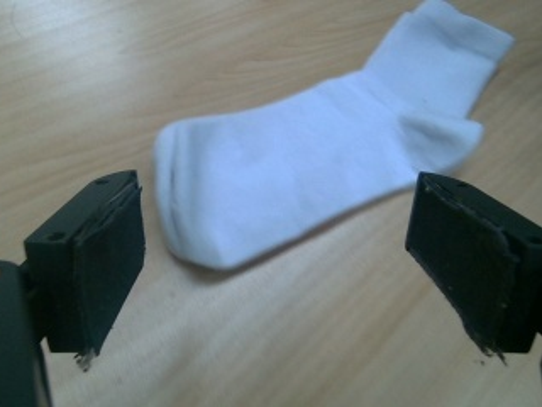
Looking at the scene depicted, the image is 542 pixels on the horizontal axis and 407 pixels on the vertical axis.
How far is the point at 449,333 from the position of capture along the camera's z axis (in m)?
0.176

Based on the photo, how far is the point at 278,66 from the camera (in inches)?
10.00

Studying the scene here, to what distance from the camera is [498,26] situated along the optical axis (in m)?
0.316

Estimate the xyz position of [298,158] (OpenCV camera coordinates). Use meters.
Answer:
(0.015, -0.025, 0.205)

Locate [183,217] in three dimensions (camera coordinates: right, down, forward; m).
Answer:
(-0.042, 0.007, 0.173)

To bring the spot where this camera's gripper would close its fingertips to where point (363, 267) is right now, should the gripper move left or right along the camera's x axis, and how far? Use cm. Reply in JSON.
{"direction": "right", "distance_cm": 4.7}

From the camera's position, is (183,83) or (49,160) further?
(183,83)

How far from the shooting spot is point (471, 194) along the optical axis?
0.092 meters

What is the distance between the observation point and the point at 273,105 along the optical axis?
22.3 centimetres

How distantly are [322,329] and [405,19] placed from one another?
0.768 feet

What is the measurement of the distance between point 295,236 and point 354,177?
0.050 metres

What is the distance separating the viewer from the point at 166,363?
0.151 metres

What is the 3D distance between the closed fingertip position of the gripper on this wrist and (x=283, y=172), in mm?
92

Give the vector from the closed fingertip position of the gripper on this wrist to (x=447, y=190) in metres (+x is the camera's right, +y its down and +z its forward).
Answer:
(0.045, 0.001, -0.014)

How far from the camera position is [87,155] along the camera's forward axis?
0.197m

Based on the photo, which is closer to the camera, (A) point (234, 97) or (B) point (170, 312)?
(B) point (170, 312)

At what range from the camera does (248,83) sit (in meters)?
0.242

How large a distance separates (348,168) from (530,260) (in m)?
0.139

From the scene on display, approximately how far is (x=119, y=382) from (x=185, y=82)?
0.576 feet

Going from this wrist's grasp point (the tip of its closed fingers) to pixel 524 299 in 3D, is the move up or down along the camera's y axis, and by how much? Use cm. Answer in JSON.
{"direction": "down", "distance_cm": 2.3}

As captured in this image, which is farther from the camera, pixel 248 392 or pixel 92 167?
pixel 92 167

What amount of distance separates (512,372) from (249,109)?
0.192 meters

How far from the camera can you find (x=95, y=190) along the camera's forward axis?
0.088 m

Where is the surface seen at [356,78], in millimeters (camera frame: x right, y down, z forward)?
(56, -83, 247)

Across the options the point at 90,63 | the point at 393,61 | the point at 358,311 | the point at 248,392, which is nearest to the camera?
the point at 248,392

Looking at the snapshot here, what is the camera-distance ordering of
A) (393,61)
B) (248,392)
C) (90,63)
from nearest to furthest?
(248,392), (90,63), (393,61)

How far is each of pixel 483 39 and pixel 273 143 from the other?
184 mm
